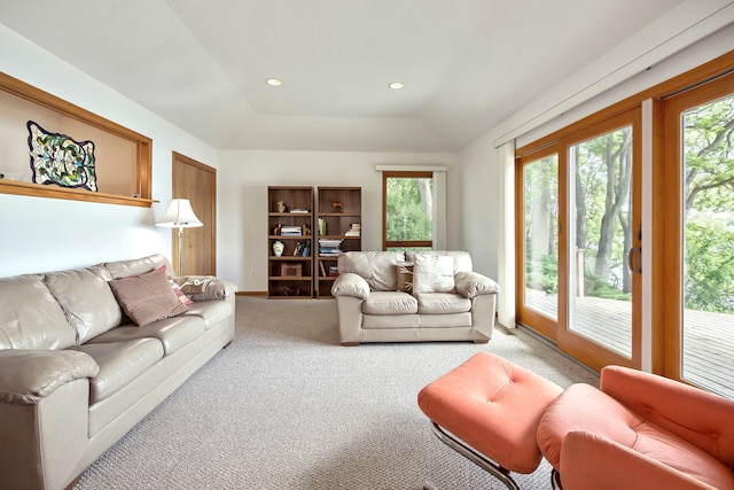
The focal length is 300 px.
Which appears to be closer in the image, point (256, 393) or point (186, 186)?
point (256, 393)

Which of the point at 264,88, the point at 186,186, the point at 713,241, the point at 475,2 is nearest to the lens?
the point at 713,241

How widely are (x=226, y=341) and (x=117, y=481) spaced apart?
55.9 inches

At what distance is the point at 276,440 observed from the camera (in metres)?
1.62

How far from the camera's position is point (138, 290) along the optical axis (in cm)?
227

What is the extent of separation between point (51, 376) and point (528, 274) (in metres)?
3.75

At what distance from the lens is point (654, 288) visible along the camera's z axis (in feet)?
6.22

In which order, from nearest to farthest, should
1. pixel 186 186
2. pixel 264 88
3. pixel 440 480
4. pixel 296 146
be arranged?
pixel 440 480 → pixel 264 88 → pixel 186 186 → pixel 296 146

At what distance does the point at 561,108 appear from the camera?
254 centimetres

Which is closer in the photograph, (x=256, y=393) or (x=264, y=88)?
(x=256, y=393)

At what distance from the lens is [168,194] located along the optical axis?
363 centimetres

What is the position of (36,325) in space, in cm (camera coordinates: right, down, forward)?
(-181, 44, 166)

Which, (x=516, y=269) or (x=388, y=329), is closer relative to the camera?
(x=388, y=329)

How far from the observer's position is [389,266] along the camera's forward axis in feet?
11.3

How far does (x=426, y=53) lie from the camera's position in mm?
2682

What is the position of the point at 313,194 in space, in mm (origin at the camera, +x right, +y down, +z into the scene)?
(-868, -821, 4953)

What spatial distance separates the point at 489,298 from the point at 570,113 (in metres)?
1.77

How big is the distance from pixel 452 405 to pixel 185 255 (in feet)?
12.9

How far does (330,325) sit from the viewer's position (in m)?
3.56

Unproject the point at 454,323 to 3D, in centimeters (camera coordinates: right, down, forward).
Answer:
(84, 75, 293)

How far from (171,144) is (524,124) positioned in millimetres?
4018

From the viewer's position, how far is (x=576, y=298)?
2656 millimetres

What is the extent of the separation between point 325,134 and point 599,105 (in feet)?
11.0
